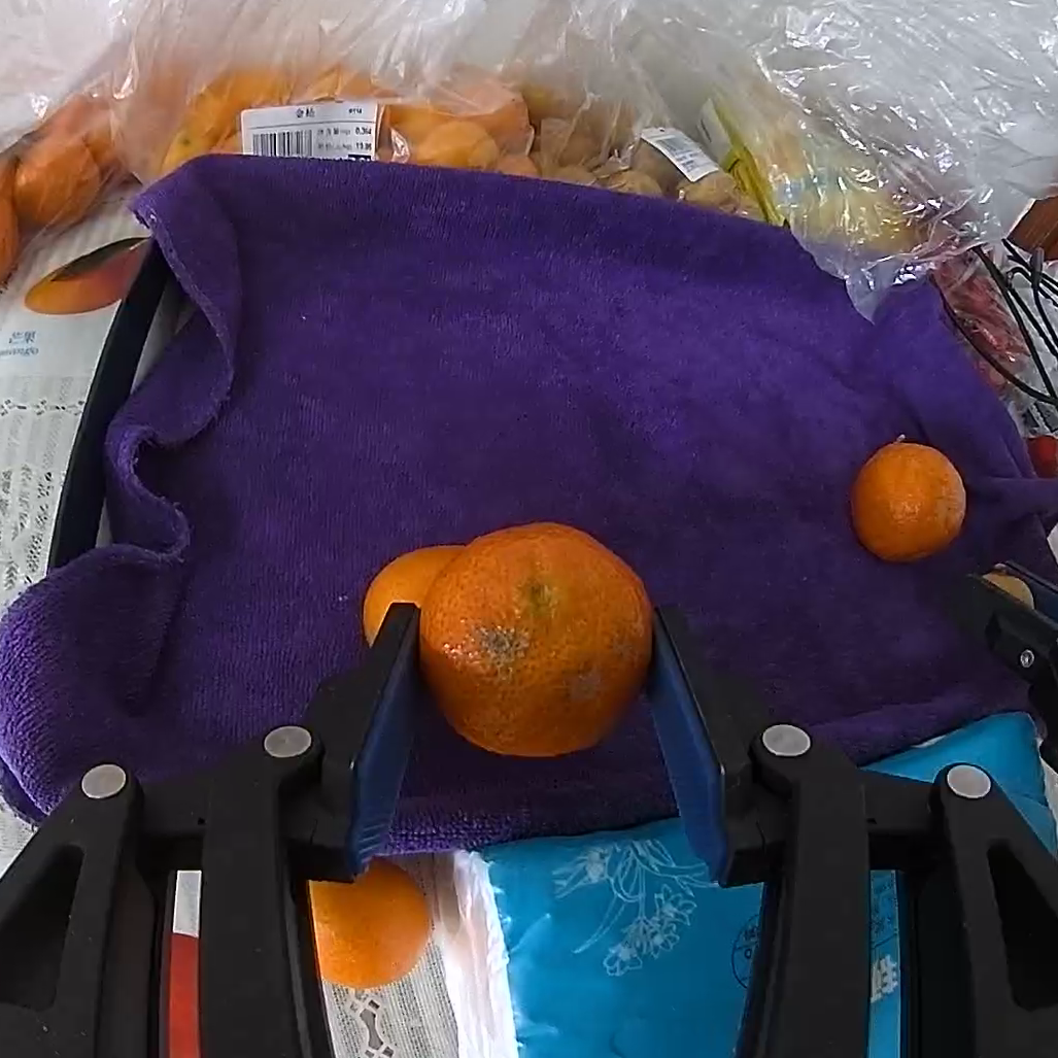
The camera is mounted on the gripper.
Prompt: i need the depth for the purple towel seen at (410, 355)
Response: 20.2 cm

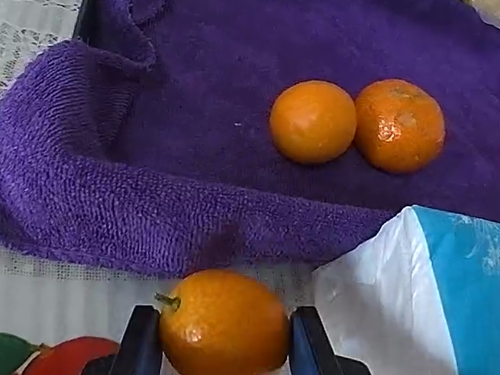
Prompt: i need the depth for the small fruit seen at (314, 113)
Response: 16.3 cm

